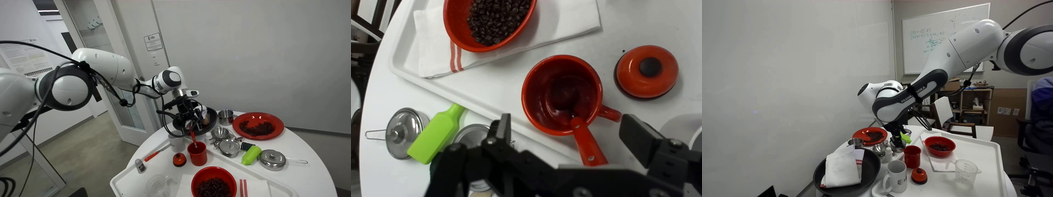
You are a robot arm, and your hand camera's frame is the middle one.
Check which of the spoon at (x=589, y=144) and the spot at pixel (x=593, y=177) is farther from the camera. Tell me briefly. I think the spoon at (x=589, y=144).
Give the depth of the spot at pixel (x=380, y=35) relative to the camera. Tell me briefly. About 92.9 cm.
i need the depth for the spot at pixel (x=444, y=19)
Tell me briefly. 32.5 cm or so.
So which is further, the spot at pixel (x=459, y=33) or the spot at pixel (x=421, y=62)? Tell me briefly. The spot at pixel (x=421, y=62) lies farther out.
